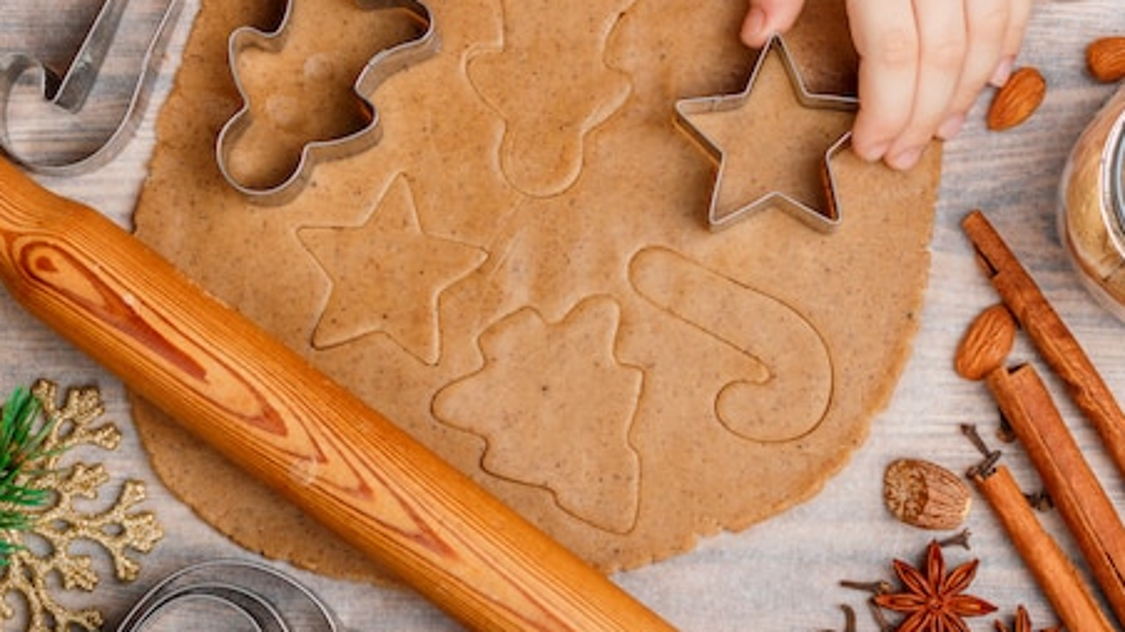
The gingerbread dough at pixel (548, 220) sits 77.6 cm from the camera.
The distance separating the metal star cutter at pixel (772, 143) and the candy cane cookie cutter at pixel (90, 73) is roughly 25.3 cm.
